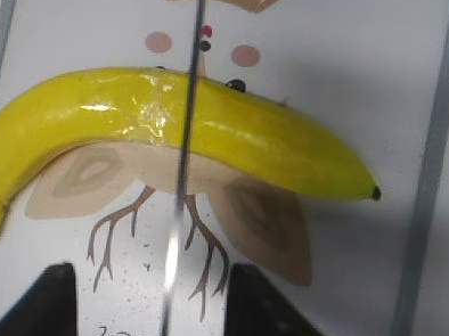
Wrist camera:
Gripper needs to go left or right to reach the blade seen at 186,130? right
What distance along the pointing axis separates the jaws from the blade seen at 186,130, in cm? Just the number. 13.7
